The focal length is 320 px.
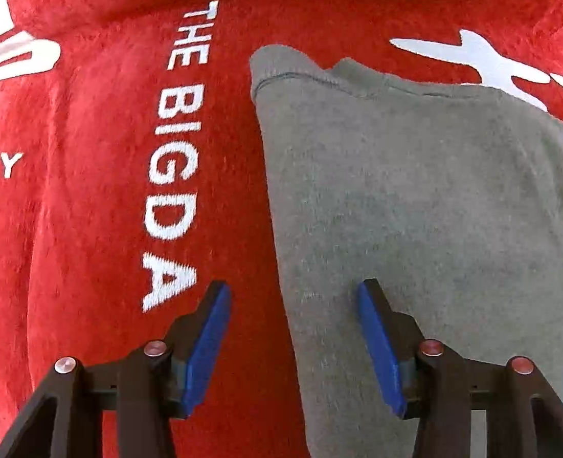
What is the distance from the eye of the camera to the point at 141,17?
23.9cm

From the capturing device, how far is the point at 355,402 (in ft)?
0.382

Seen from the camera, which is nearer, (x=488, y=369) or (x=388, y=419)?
(x=488, y=369)

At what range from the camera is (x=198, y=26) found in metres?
0.236

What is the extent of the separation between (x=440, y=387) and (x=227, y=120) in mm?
197

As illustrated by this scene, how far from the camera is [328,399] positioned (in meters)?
0.117

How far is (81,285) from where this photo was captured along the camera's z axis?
0.608ft

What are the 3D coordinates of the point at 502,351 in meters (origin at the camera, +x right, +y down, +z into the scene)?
(0.108, 0.063, 0.120)

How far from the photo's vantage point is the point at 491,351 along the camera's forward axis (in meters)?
0.120

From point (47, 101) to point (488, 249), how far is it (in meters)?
0.379

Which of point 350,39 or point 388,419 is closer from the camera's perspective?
point 388,419

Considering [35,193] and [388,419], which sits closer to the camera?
[388,419]

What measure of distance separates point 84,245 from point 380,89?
224 millimetres

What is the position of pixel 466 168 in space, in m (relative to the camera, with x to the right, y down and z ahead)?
(0.102, -0.032, 0.150)

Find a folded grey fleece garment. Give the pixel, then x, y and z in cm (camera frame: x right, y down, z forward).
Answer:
[434,205], at (7.5, -1.1, 14.1)

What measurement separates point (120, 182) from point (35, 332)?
0.144m

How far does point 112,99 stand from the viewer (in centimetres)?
22.2

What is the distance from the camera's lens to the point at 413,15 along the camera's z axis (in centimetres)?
23.4
